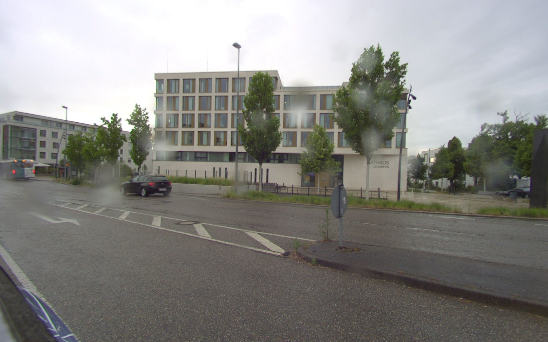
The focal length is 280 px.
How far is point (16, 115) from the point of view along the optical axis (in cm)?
7550

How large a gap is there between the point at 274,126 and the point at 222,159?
37.1m

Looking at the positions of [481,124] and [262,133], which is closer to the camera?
[262,133]

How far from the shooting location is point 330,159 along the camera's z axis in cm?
2905

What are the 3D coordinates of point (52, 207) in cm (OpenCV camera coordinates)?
(-997, 169, 1307)

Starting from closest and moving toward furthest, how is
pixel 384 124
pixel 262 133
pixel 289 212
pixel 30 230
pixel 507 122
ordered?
1. pixel 30 230
2. pixel 289 212
3. pixel 384 124
4. pixel 262 133
5. pixel 507 122

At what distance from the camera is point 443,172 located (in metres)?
45.3

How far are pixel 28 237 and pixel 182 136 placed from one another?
1949 inches

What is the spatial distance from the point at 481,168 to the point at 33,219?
40.9 metres

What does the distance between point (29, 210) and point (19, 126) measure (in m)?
84.9

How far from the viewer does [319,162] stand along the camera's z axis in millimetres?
27640

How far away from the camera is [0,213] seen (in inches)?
452

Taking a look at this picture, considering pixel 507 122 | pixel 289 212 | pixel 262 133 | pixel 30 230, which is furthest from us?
pixel 507 122

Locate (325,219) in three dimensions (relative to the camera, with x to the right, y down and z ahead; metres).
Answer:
(1.90, 1.63, 9.74)

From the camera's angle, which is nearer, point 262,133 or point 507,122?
point 262,133

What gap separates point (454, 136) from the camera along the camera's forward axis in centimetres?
7135

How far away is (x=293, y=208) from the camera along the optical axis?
12.8 meters

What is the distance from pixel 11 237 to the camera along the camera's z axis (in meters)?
6.90

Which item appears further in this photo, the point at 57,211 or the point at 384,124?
the point at 384,124

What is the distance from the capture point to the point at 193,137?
54.2 m

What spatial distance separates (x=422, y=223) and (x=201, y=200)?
11.8 m

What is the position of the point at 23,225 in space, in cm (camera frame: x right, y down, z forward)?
(-747, 163, 864)

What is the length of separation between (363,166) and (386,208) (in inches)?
1582
